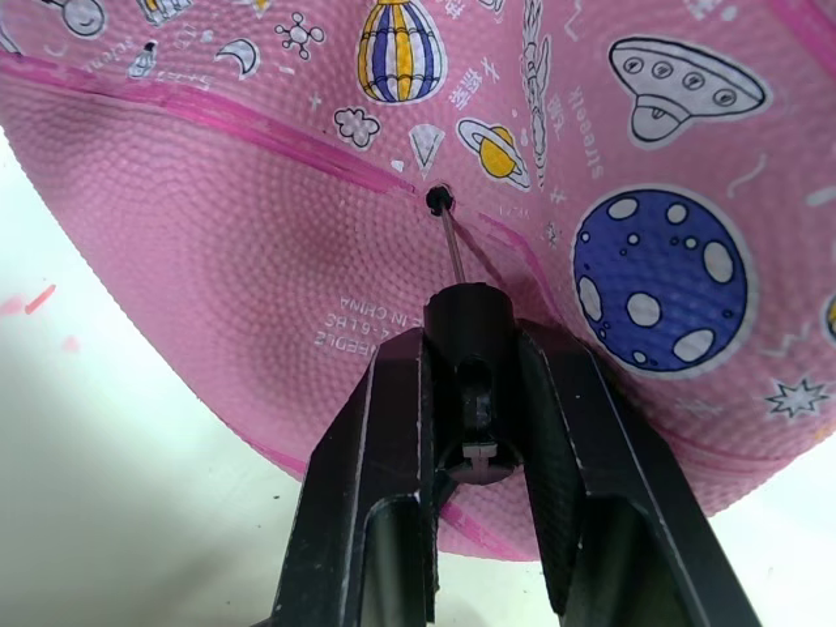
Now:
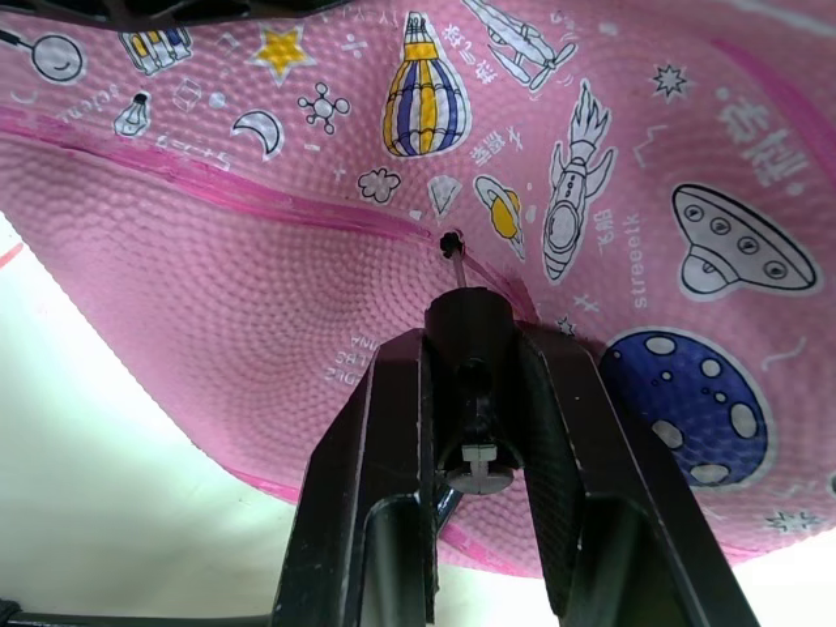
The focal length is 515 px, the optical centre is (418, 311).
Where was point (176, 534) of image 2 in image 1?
[174, 535]
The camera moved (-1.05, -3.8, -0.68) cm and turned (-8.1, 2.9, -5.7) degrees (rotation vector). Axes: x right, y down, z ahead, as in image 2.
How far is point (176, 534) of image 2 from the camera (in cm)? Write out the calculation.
In image 1: (174, 535)
Lens distortion: small
With the camera's turn undone = (174, 535) rotated by (8.1, -2.9, 5.7) degrees = (136, 432)
Parallax in y = 432 - 534 = -102 px
Pixels from centre = 432 - 311 = 121 px
Depth = (focal length * move down - pixels from centre * move ahead) / parallax = (515 * (-3.8) - 121 * (-0.68)) / (-102) = (-1957 - (-82.28)) / (-102) = -1874.72 / (-102) = 18.4 cm
